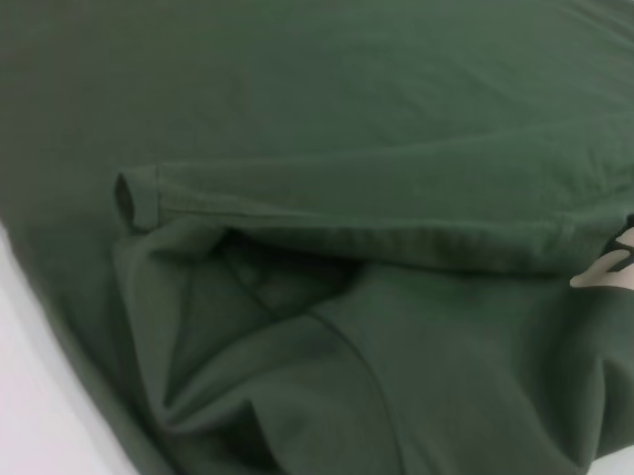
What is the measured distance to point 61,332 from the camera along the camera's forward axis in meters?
0.232

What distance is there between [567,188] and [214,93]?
185 millimetres

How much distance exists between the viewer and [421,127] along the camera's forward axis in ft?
1.188

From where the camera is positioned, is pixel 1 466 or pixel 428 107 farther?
pixel 428 107

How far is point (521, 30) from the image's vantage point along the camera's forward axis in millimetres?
468

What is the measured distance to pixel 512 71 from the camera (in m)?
0.424

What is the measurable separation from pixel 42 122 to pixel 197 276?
120mm

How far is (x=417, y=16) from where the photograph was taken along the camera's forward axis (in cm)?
45.8

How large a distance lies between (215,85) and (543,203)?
17.7 centimetres

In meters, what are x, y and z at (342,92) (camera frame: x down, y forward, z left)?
(-0.080, 0.374, -0.014)

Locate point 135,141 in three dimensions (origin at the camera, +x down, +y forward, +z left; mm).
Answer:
(-45, 313, 84)

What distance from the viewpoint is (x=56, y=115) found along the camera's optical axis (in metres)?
0.317

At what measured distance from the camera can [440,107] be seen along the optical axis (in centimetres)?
37.9

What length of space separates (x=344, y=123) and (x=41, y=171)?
149 millimetres

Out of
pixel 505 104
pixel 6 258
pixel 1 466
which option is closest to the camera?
pixel 1 466

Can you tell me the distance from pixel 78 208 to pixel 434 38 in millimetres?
264

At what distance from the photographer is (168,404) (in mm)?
215

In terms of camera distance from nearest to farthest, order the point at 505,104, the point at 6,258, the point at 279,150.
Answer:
the point at 6,258
the point at 279,150
the point at 505,104

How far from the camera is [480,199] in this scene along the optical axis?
31.5 cm

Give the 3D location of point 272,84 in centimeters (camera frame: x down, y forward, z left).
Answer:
(-8.3, 36.8, 2.4)

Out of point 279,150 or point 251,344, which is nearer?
point 251,344

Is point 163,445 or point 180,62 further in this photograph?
point 180,62
